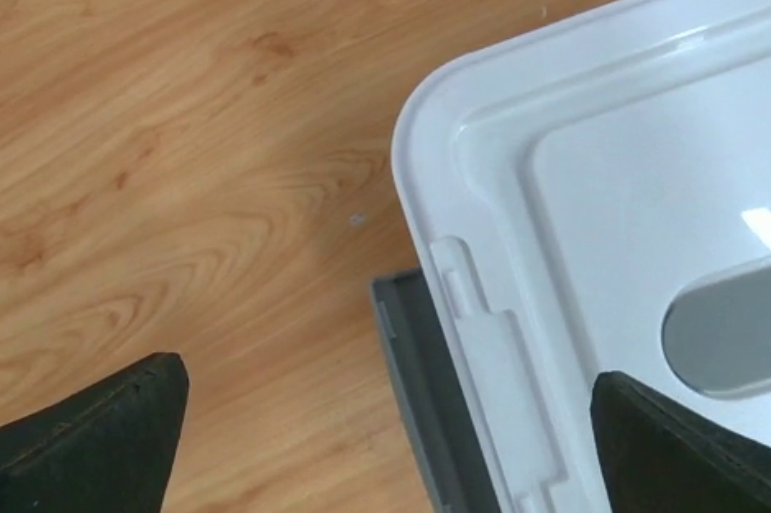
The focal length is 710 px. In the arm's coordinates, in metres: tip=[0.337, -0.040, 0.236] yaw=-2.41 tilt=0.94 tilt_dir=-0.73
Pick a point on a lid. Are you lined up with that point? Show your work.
Lid: at (735, 177)
Spot straight below the gripper: (450, 350)
Error right in the image ~ 0.093 m
Error up in the image ~ 0.057 m
Image right, in the arm's axes = (cos(yaw), sin(yaw)) = (cos(-2.41), sin(-2.41)) = (-0.744, -0.668)
Image up, in the arm's axes = (-sin(yaw), cos(yaw)) = (0.668, -0.744)
Move = error right * image right + error up * image up = 0.093 * (-0.744, -0.668) + 0.057 * (0.668, -0.744) = (-0.031, -0.105) m
New position = tip + move = (0.337, -0.040) + (-0.031, -0.105) = (0.306, -0.145) m
Distance to move = sqrt((-0.031)**2 + (-0.105)**2) = 0.109 m
Lined up (within 0.02 m)? 0.109 >= 0.02, so no
